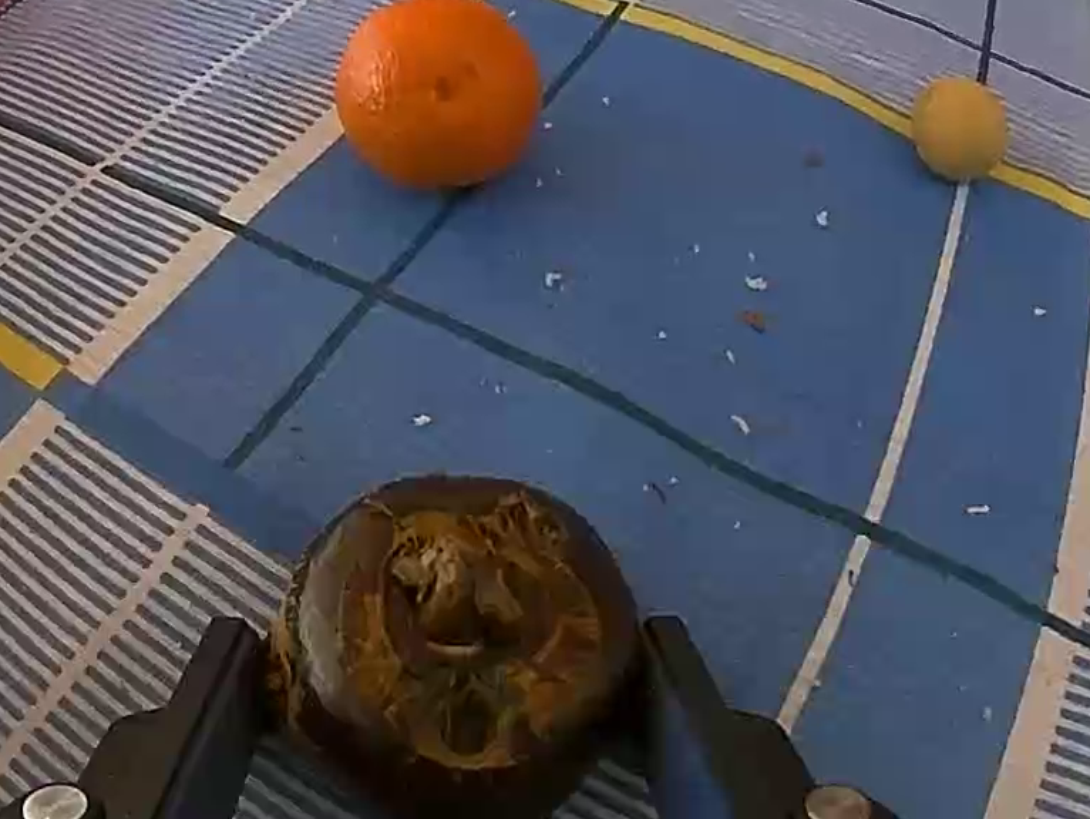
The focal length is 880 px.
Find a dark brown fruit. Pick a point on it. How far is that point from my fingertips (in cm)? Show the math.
Where the fingertips would meet: pixel (450, 647), depth ≈ 12.9 cm
Dark brown fruit: pixel (457, 641), depth ≈ 9.9 cm
Ahead = object depth - fingertip depth = 9.9 - 12.9 = -3.0 cm
Right of the fingertips ≈ 0.1 cm
Down from the fingertips ≈ -0.9 cm
Total distance = sqrt(ahead^2 + right^2 + down^2) = sqrt((-3.0)^2 + 0.1^2 + (-0.9)^2) = 3.1 cm
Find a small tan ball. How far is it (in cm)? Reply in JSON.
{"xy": [955, 114], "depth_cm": 16.1}
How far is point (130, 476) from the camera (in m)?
0.141
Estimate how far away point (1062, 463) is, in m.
0.131
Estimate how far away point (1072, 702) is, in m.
0.107
